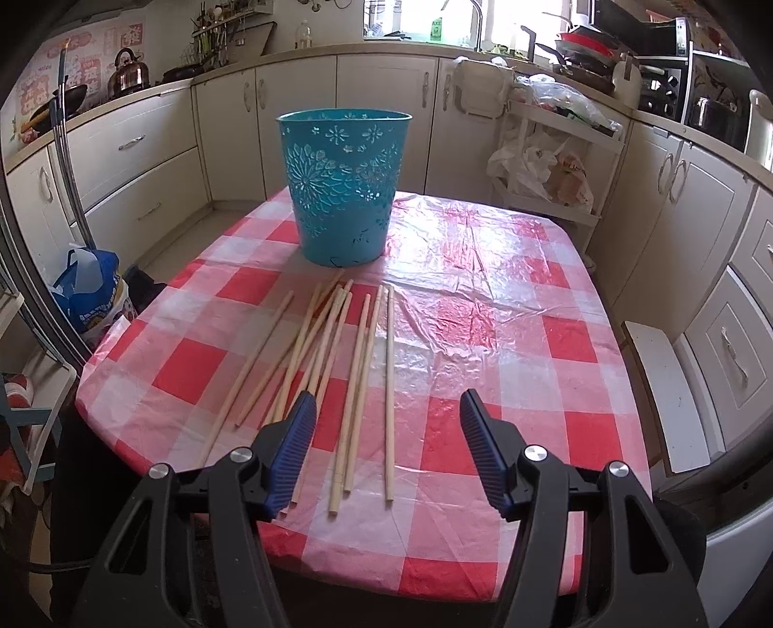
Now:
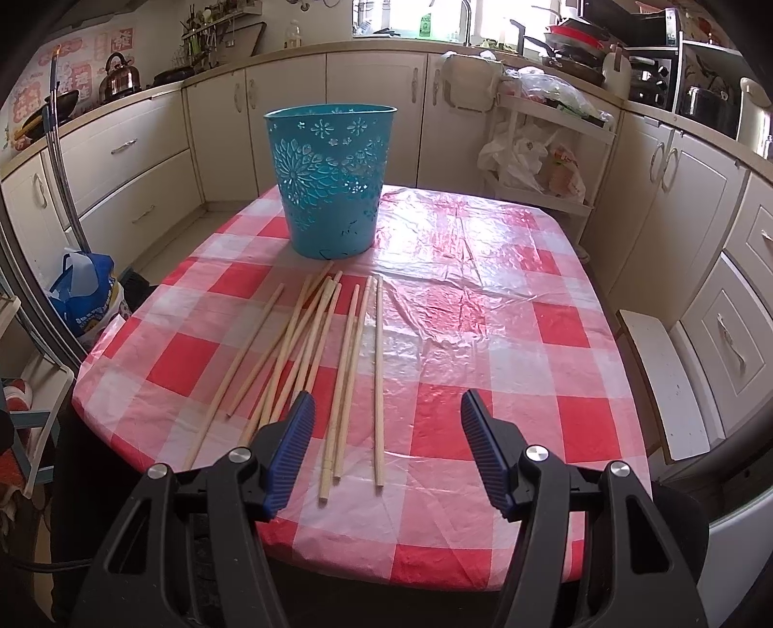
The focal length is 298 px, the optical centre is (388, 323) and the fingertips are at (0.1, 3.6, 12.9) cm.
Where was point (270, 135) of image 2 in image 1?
[282, 139]
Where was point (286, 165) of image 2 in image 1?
[298, 171]
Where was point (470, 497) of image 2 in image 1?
[476, 512]
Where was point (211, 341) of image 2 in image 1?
[218, 348]
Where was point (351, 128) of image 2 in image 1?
[367, 135]
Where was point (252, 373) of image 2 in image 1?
[261, 383]
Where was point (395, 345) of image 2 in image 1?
[406, 357]
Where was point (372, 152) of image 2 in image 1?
[386, 160]
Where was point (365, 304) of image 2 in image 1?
[376, 315]
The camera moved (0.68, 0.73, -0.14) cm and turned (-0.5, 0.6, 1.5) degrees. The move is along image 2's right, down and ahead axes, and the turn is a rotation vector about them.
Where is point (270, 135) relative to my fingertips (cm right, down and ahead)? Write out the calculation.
Match in image 1: (282, 139)
Lens distortion: too large to triangulate
Estimated depth ≈ 22.5 cm
Right of the camera ≈ -11.2 cm
Down from the camera ≈ -17.9 cm
From the fingertips = (right, down, depth) − fingertips = (-11.2, -17.9, 22.5) − (0.1, 3.6, 12.9) = (-11.3, -21.5, 9.6) cm
Is that point where the fingertips would close? no
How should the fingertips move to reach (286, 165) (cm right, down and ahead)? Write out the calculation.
Match in image 1: (298, 171)
Lens distortion: too large to triangulate
Estimated depth ≈ 23.7 cm
Right of the camera ≈ -9.5 cm
Down from the camera ≈ -14.7 cm
From the fingertips = (right, down, depth) − fingertips = (-9.5, -14.7, 23.7) − (0.1, 3.6, 12.9) = (-9.6, -18.3, 10.8) cm
Is that point where the fingertips would close? no
